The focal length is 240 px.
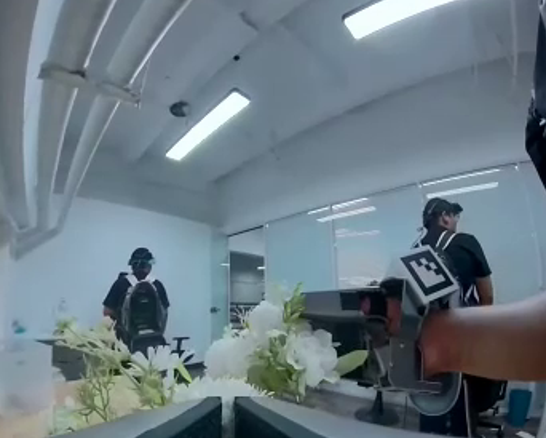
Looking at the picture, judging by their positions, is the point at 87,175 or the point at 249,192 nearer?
the point at 87,175

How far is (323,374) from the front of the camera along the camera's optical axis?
0.618 ft

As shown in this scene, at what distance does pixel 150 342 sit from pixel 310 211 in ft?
8.13

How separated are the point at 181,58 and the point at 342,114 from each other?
6.331ft

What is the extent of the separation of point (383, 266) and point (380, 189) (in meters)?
0.83

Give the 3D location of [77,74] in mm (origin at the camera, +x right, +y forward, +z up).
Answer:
(-670, 688, 589)

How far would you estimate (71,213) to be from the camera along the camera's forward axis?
2.31 m

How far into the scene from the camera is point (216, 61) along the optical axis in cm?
201.8

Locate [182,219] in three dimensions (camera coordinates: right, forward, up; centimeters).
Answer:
(-135.3, 352.6, 2.3)

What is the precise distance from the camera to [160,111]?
2429 millimetres

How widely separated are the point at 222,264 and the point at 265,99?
246.6 centimetres

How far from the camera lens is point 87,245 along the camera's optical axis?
2333 millimetres

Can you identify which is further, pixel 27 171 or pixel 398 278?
pixel 27 171

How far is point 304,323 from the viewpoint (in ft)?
0.76

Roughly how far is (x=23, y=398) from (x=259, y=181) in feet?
11.72

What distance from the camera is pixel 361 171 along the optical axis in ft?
9.38

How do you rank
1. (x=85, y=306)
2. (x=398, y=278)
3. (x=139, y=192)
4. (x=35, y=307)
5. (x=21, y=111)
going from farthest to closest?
(x=139, y=192), (x=85, y=306), (x=35, y=307), (x=21, y=111), (x=398, y=278)

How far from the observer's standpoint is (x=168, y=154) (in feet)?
8.23

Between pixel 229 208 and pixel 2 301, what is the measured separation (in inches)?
131.16

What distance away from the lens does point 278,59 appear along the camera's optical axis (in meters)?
2.22

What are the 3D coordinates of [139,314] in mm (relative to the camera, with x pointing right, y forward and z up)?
(-978, 1499, -679)

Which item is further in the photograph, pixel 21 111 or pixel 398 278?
pixel 21 111

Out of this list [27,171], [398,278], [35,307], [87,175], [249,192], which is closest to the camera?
[398,278]
